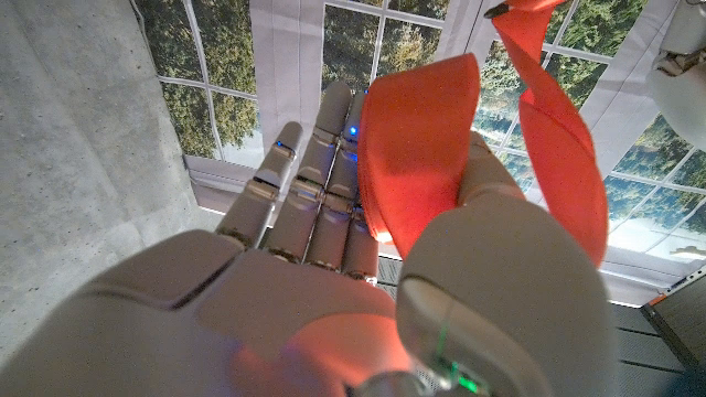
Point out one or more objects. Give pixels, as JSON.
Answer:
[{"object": "ribbon", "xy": [425, 143]}]

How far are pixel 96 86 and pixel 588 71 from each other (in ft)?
3.427

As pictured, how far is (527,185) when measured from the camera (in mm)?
643

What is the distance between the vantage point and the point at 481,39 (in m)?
0.478

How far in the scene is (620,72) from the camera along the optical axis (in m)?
0.486

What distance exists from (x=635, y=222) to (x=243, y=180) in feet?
3.660

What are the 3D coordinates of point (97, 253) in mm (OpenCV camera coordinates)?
(-646, 106, 609)

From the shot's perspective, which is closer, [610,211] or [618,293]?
[610,211]

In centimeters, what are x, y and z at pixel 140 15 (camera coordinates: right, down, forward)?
(-45.9, -37.3, 51.9)

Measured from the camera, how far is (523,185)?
2.111ft

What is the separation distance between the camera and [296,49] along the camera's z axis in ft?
1.735

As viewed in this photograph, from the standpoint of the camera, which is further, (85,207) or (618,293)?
(618,293)

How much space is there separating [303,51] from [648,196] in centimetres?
90.1

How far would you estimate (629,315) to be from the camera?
1.590 m

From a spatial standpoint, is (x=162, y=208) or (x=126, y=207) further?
(x=162, y=208)

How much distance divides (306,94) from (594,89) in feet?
2.022

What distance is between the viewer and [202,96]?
2.023ft

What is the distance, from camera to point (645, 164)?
0.576 m
